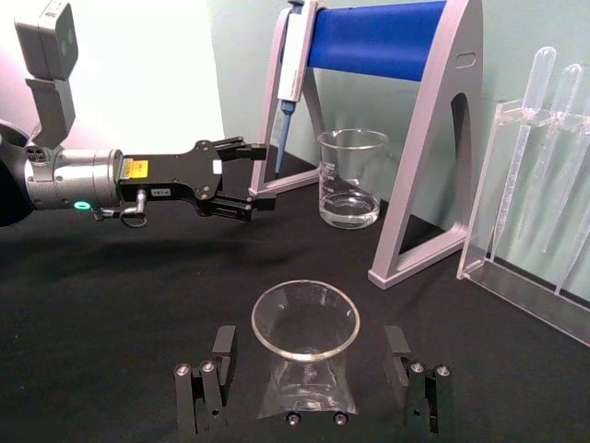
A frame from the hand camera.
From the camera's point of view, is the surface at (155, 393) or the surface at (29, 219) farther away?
The surface at (29, 219) is more distant.
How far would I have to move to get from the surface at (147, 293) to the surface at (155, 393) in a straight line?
About 0.130m, straight-line.
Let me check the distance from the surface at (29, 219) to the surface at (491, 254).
About 0.640m.
